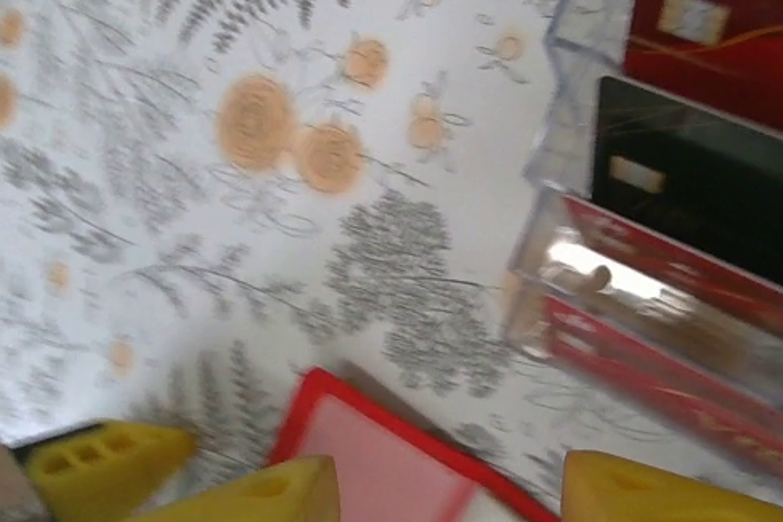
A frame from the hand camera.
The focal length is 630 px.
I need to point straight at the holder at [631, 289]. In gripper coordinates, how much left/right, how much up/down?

60 millimetres right / 27 millimetres down.

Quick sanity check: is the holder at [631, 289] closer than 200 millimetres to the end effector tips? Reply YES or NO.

YES.

